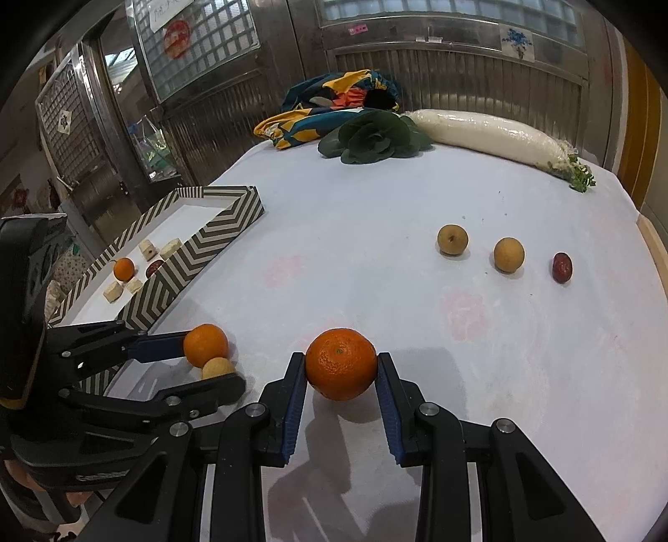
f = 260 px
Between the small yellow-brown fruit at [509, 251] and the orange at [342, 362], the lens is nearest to the orange.
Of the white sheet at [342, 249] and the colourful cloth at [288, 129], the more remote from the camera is the colourful cloth.
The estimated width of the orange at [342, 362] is 32 mm.
